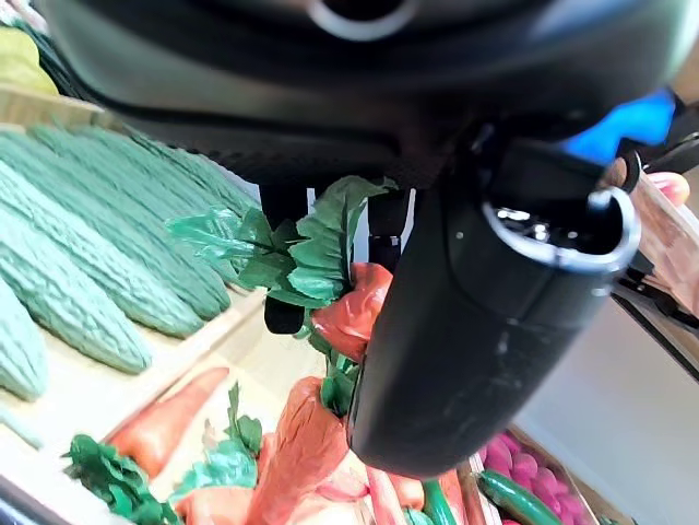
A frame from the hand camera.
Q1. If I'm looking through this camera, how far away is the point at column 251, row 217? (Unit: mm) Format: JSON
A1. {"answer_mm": 118}

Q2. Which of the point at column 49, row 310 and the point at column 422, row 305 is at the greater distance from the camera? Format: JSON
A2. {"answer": "point at column 49, row 310"}

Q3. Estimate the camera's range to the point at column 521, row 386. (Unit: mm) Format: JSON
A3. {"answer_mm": 64}

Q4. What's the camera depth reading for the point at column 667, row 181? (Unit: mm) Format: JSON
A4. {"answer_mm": 425}

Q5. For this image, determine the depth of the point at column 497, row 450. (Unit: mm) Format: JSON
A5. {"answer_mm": 595}

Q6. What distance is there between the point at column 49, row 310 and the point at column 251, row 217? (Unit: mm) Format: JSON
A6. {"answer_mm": 228}

